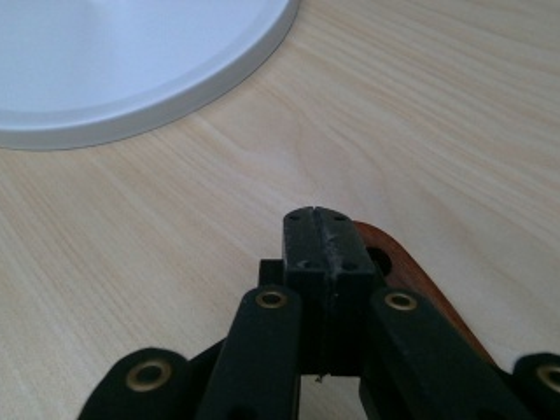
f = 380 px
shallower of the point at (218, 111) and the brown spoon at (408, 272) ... brown spoon at (408, 272)
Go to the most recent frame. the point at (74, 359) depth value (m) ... 0.11
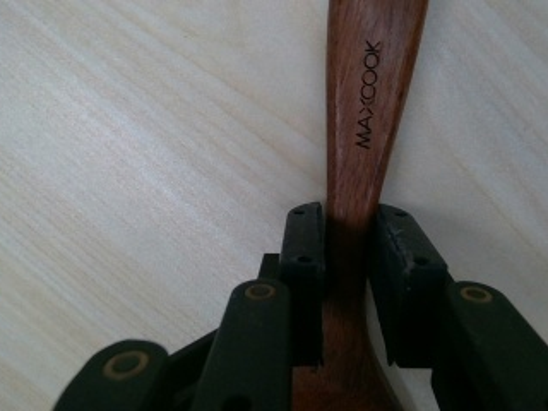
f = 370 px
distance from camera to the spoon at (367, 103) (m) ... 0.08
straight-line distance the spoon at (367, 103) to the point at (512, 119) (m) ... 0.05
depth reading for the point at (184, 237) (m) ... 0.12
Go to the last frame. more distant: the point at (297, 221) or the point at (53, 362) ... point at (53, 362)
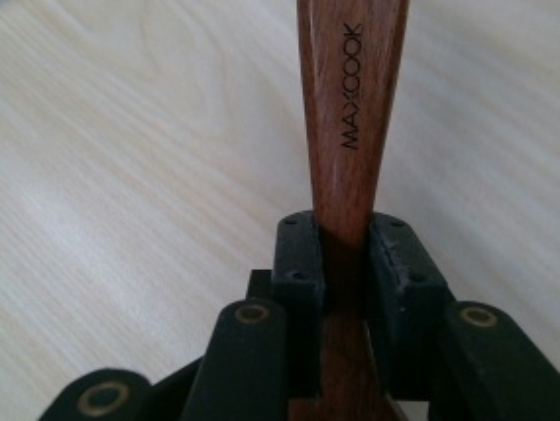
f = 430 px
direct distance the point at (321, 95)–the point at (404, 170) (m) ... 0.07
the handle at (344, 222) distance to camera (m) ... 0.09
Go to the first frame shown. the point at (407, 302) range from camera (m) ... 0.07
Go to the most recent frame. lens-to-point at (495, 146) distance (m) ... 0.14
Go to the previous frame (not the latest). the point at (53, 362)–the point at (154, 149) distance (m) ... 0.08
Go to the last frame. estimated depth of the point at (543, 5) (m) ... 0.15
